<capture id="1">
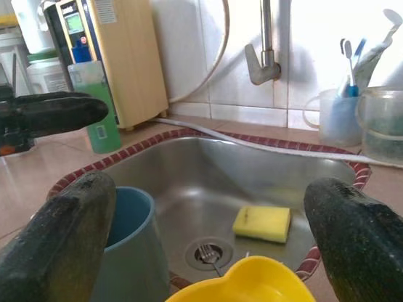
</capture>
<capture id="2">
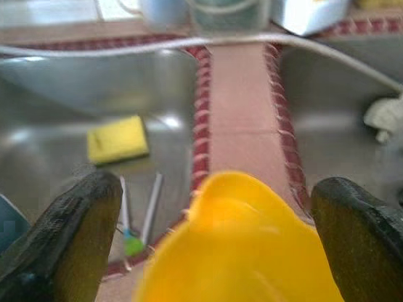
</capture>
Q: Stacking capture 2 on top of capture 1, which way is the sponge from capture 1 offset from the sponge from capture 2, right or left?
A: right
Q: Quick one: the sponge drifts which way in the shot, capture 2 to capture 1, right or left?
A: right
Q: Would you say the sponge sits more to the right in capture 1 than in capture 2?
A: yes
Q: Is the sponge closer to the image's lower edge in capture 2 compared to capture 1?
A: no
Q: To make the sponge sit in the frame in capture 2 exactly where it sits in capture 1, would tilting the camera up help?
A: yes
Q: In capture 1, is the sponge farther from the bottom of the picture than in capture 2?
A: no
